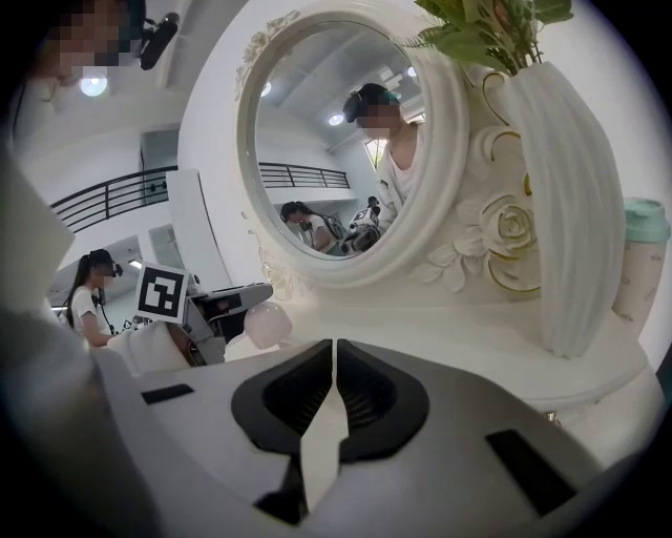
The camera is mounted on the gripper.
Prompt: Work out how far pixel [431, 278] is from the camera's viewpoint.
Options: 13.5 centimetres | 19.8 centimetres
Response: 19.8 centimetres

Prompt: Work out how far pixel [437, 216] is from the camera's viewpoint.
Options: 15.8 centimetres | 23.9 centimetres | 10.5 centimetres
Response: 15.8 centimetres

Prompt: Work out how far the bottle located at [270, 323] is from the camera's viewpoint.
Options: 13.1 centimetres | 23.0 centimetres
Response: 23.0 centimetres

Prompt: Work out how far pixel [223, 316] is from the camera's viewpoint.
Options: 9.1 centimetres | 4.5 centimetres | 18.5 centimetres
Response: 18.5 centimetres

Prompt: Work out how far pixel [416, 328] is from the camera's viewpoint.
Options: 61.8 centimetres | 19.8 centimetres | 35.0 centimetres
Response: 19.8 centimetres

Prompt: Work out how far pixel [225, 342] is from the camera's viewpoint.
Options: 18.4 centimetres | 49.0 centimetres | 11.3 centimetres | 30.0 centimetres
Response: 18.4 centimetres

